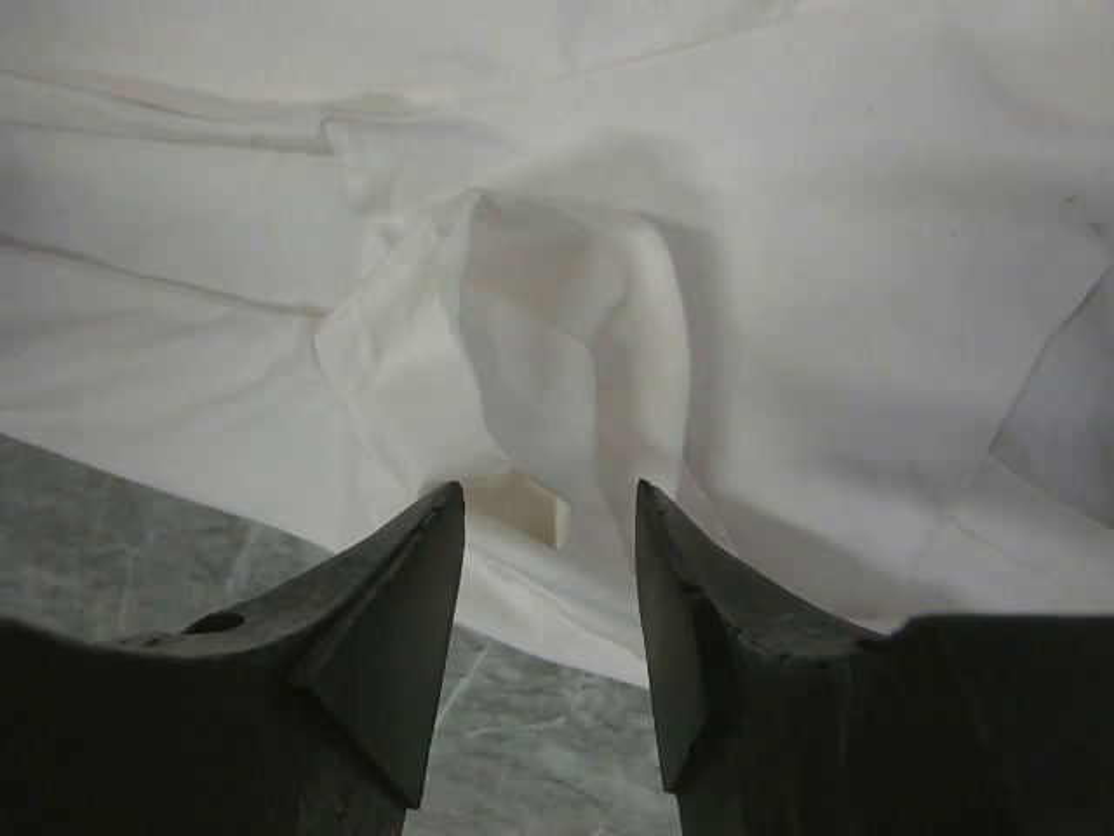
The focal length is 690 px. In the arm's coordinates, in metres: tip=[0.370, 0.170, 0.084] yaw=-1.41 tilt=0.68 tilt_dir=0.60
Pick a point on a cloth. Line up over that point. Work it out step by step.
Cloth: at (756, 256)
Spot straight below the gripper: (619, 426)
Error right in the image ~ 0.035 m
Error up in the image ~ 0.049 m
Image right, in the arm's axes = (cos(yaw), sin(yaw)) = (cos(-1.41), sin(-1.41)) = (0.160, -0.987)
Image up, in the arm's axes = (-sin(yaw), cos(yaw)) = (0.987, 0.160)
Move = error right * image right + error up * image up = 0.035 * (0.160, -0.987) + 0.049 * (0.987, 0.160) = (0.054, -0.027) m
Target = tip + move = (0.370, 0.170) + (0.054, -0.027) = (0.424, 0.143) m
Length of the move = sqrt(0.054**2 + (-0.027)**2) = 0.060 m
Already lined up (within 0.02 m)? 0.060 >= 0.02, so no
